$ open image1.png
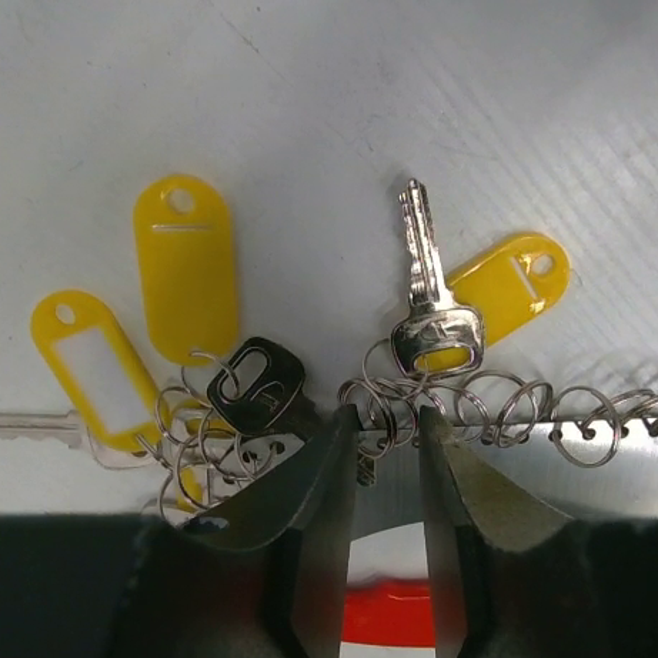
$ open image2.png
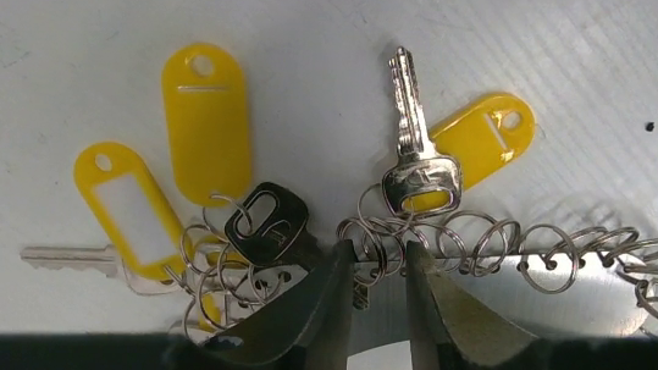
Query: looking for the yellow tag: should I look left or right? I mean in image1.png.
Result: left
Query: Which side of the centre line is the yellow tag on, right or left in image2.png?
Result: left
